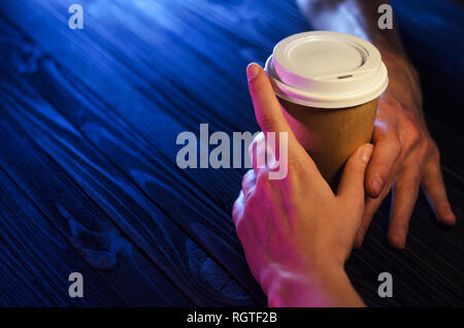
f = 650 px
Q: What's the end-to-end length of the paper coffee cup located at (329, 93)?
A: 11.5 cm
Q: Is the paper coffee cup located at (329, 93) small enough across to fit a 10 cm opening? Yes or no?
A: Yes
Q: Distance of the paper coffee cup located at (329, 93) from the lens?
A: 45.5 cm
